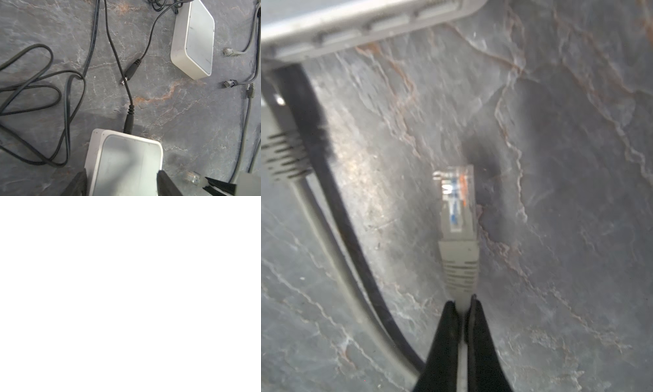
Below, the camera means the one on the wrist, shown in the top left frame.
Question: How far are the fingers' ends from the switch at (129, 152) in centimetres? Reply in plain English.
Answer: Distance is 2.3cm.

